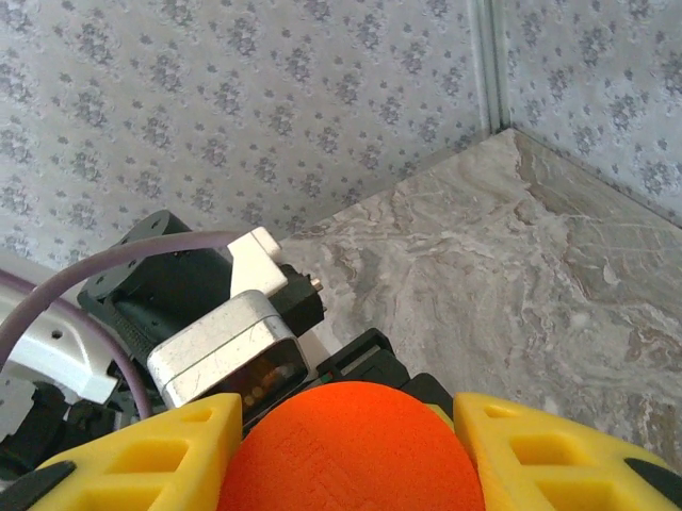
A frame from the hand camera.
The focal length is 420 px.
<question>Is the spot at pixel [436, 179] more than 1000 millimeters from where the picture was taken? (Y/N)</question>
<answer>N</answer>
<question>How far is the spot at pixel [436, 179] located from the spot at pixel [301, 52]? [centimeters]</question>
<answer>Approximately 28.7 centimeters.</answer>
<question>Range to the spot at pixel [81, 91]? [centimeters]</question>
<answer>I'd say 55.2 centimeters.</answer>
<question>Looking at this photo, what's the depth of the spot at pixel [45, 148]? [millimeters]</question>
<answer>Approximately 579 millimeters.</answer>
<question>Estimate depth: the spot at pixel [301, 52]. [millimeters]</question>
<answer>Around 607 millimeters.</answer>
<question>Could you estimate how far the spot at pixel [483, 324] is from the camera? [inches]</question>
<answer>Roughly 18.6 inches from the viewpoint.</answer>
